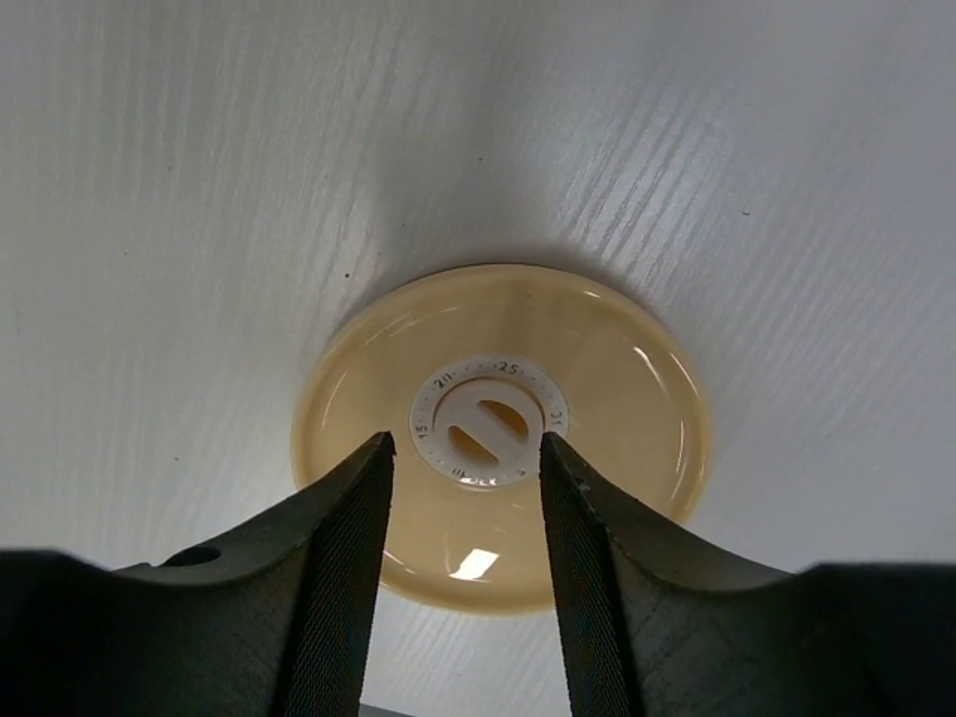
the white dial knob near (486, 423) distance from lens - 157 millimeters
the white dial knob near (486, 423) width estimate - 43 millimeters
